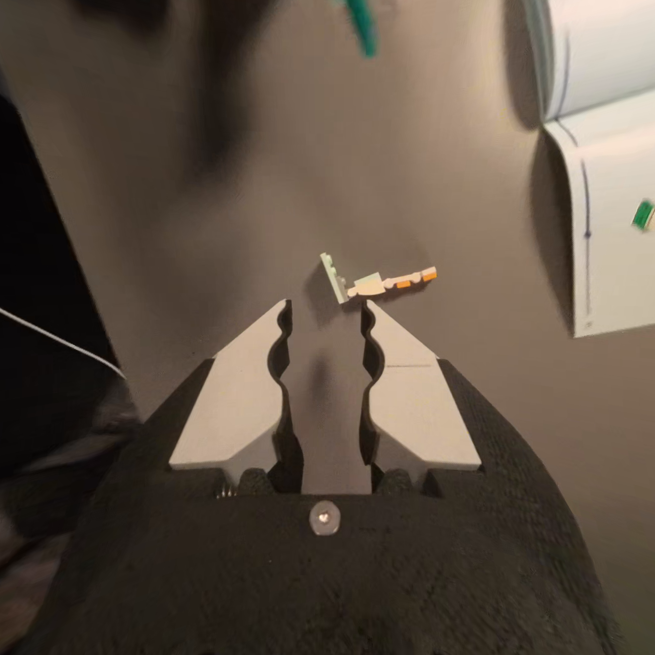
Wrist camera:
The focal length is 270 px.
Q1. Which of the surface at (291,231) and the surface at (46,328) is the camera farther from?
A1. surface at (46,328)

Q2. Tell which is farther away: the surface at (190,350) or the surface at (581,377).
A2. surface at (190,350)

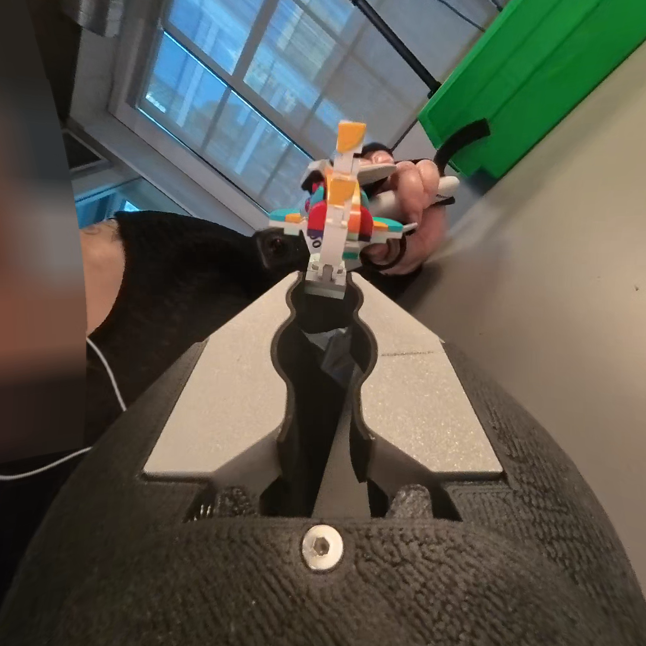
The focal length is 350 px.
Q3. Which of the surface at (113,96) and the surface at (367,85) is the camera farther from?
A3. surface at (113,96)

Q4. Tell which is farther away: the surface at (160,153) or the surface at (300,102).
A4. surface at (160,153)

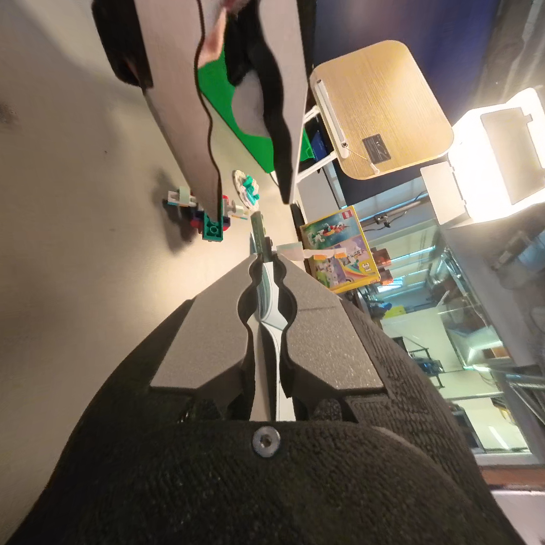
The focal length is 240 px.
Q5. Which of the surface at (293,36) and the surface at (218,66) is the camera farther from?
A5. surface at (218,66)

Q6. Tell which is farther away: the surface at (376,21) or the surface at (469,166).
A6. surface at (376,21)

